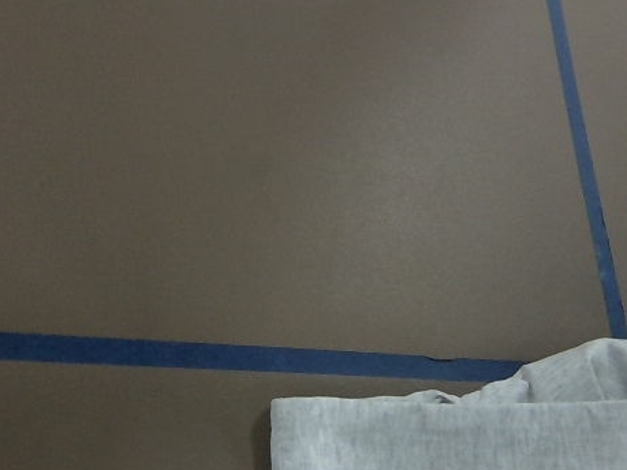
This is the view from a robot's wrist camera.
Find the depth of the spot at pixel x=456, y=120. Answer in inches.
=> 12.6 inches
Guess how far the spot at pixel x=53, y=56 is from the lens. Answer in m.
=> 0.283 meters
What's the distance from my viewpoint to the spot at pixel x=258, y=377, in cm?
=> 24.7 centimeters
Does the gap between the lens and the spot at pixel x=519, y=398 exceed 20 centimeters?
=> yes
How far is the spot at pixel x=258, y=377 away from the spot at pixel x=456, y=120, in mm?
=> 164 millimeters
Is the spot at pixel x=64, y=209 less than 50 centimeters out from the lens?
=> yes
